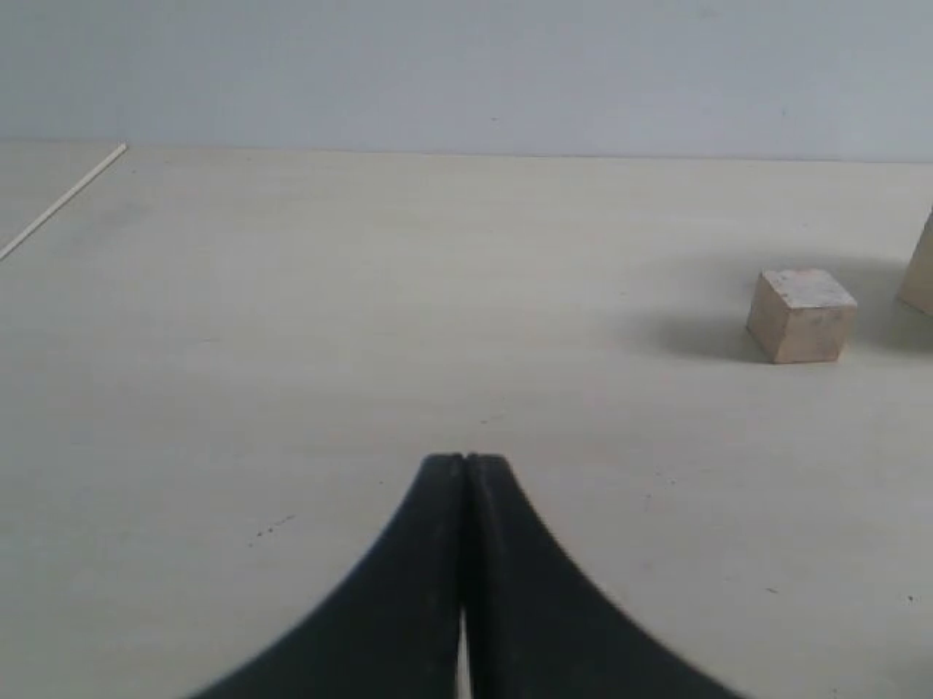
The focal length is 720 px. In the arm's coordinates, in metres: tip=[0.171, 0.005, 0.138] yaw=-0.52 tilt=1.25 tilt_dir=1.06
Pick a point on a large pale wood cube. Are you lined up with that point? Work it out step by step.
Large pale wood cube: at (914, 291)
Going straight down, the gripper lands: below the image
Gap right in the image ≈ 0.283 m
Gap up in the image ≈ 0.295 m
Image right, in the arm's axes = (cos(yaw), sin(yaw)) = (cos(-0.52), sin(-0.52)) = (0.868, -0.497)
Image up, in the arm's axes = (-sin(yaw), cos(yaw)) = (0.497, 0.868)
Move = gap right × image right + gap up × image up = 0.283 × (0.868, -0.497) + 0.295 × (0.497, 0.868) = (0.392, 0.115) m
Target = tip + move = (0.171, 0.005) + (0.392, 0.115) = (0.563, 0.120) m
Length of the move = √(0.392² + 0.115²) = 0.409 m
Lined up (within 0.02 m)? 0.409 ≥ 0.02, so no
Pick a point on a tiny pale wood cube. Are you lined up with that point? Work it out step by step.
Tiny pale wood cube: at (802, 316)
Going straight down, the gripper lands: below the image
Gap right in the image ≈ 0.183 m
Gap up in the image ≈ 0.238 m
Image right, in the arm's axes = (cos(yaw), sin(yaw)) = (cos(-0.52), sin(-0.52)) = (0.868, -0.497)
Image up, in the arm's axes = (-sin(yaw), cos(yaw)) = (0.497, 0.868)
Move = gap right × image right + gap up × image up = 0.183 × (0.868, -0.497) + 0.238 × (0.497, 0.868) = (0.277, 0.116) m
Target = tip + move = (0.171, 0.005) + (0.277, 0.116) = (0.448, 0.121) m
Length of the move = √(0.277² + 0.116²) = 0.300 m
Lined up (within 0.02 m)? 0.300 ≥ 0.02, so no
